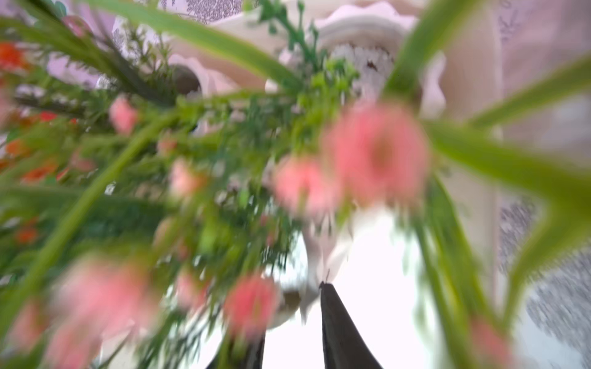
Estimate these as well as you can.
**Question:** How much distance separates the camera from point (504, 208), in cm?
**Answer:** 13.6

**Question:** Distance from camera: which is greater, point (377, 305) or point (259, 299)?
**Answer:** point (377, 305)

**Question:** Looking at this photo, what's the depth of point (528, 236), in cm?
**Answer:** 13.1

